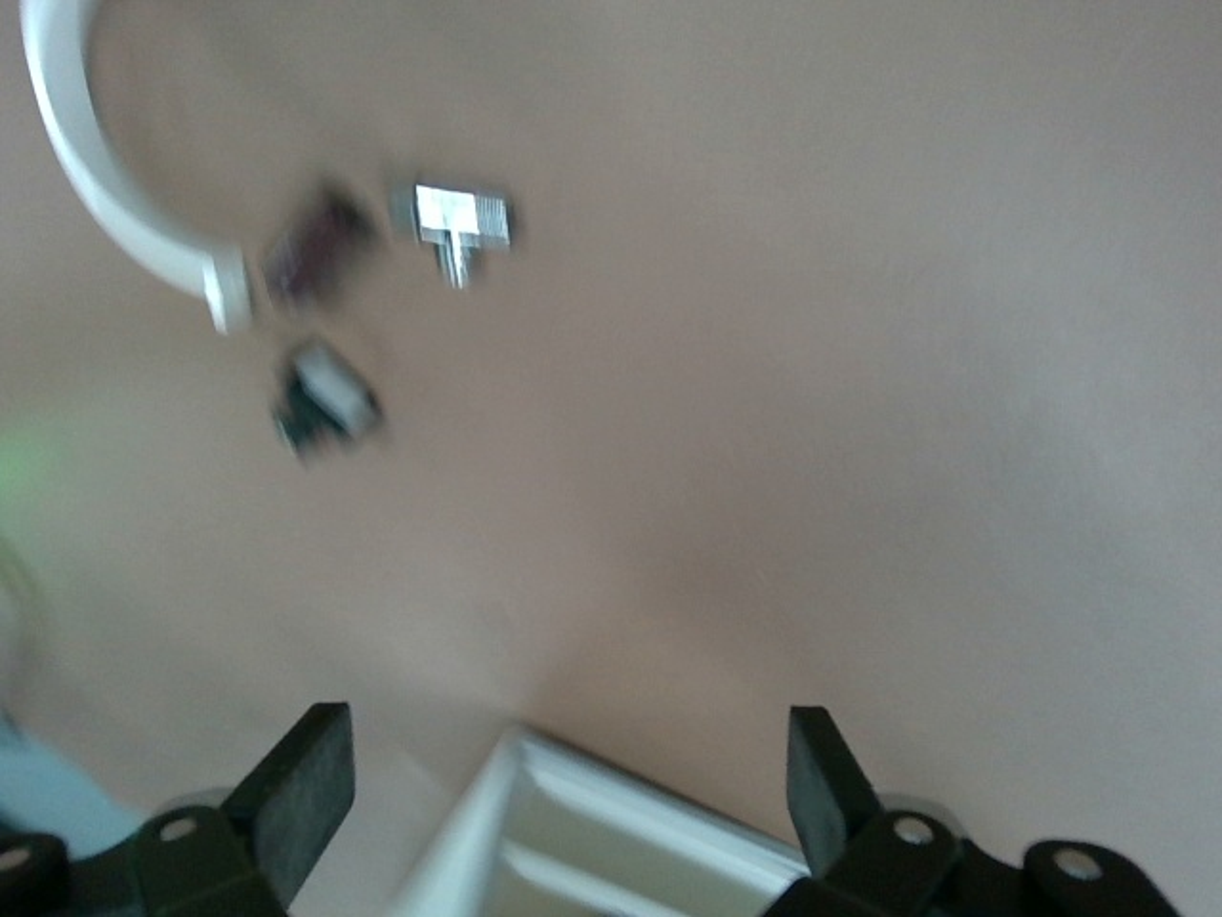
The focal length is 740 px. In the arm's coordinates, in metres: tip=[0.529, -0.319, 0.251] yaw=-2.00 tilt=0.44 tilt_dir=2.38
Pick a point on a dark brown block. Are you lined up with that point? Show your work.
Dark brown block: pixel (314, 249)
Where the gripper would land: (670, 350)
Offset right in the image ≈ -0.174 m
Offset up in the image ≈ 0.054 m
Image right, in the arm's axes = (cos(yaw), sin(yaw)) = (cos(-2.00), sin(-2.00)) = (-0.416, -0.909)
Image up, in the arm's axes = (-sin(yaw), cos(yaw)) = (0.909, -0.416)
Move = offset right × image right + offset up × image up = -0.174 × (-0.416, -0.909) + 0.054 × (0.909, -0.416) = (0.121, 0.136) m
Goal = tip + move = (0.529, -0.319) + (0.121, 0.136) = (0.650, -0.183) m
Distance to move = √(0.121² + 0.136²) = 0.182 m
Lined up (within 0.02 m)? 0.182 ≥ 0.02, so no
